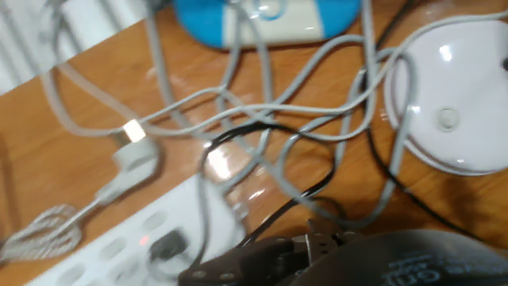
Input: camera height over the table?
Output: It's 33.3 centimetres up.
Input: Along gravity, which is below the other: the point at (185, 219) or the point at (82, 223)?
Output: The point at (82, 223) is lower.
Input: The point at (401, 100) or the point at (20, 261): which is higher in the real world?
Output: The point at (401, 100) is higher.
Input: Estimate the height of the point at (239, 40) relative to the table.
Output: It's 2.4 centimetres up.
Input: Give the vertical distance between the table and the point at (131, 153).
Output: Its height is 3.3 centimetres.
